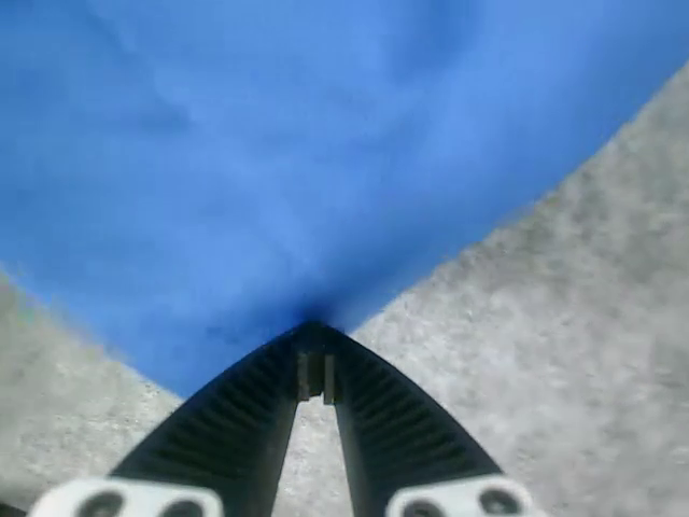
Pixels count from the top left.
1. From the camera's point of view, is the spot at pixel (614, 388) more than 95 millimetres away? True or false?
true
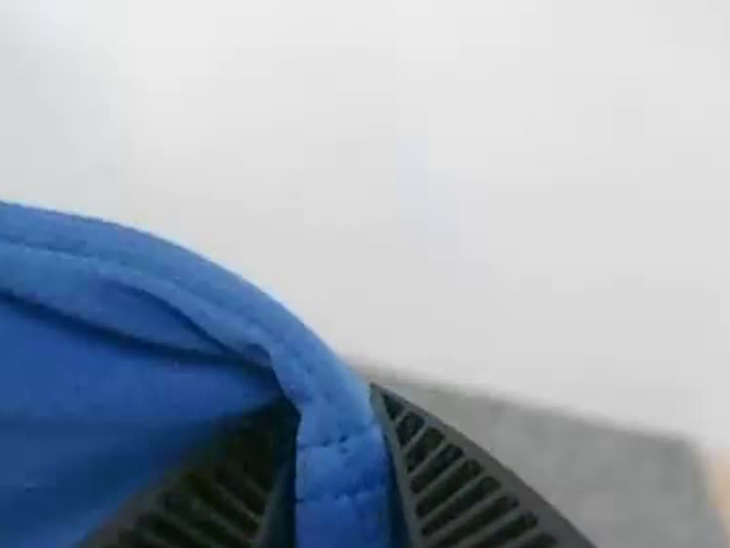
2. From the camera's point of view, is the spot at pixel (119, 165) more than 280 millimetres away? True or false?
true
